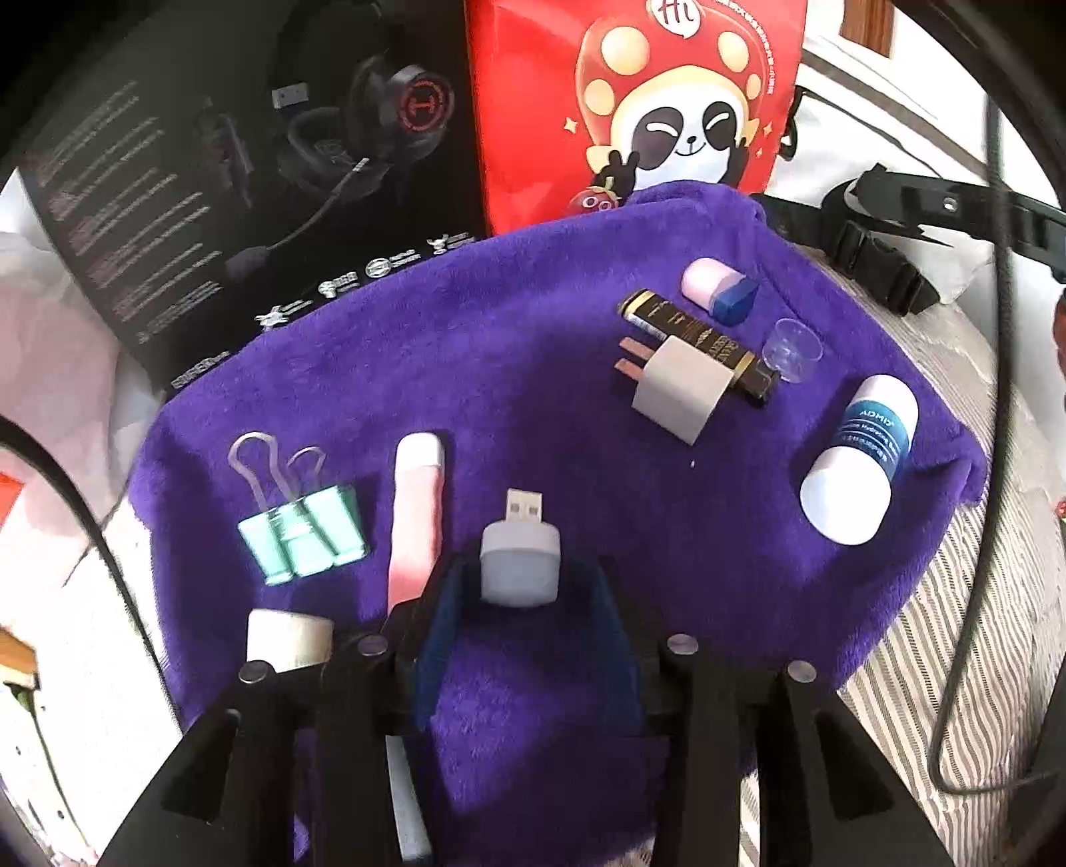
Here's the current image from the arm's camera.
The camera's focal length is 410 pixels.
To swap the places of the binder clips and the USB plug, which way in the image must the binder clips move, right or left?
A. left B. right
-> B
In photo terms, if a rope tied to the binder clips is pulled leftwards, does the binder clips move away from the centre or toward the centre?
A. toward the centre B. away from the centre
-> B
If a grasp were aimed at the exact centre of this view, on which side of the small cylinder seen at 287,641 would the gripper close, right or left?
A. left B. right
-> B
Panning a tight window horizontally from the wall charger toward the tube: is that a pan to the left or right?
A. right B. left
-> B
Would it be wrong to deny that the wall charger is to the left of the tube, from the camera's perspective?
A. no B. yes
-> A
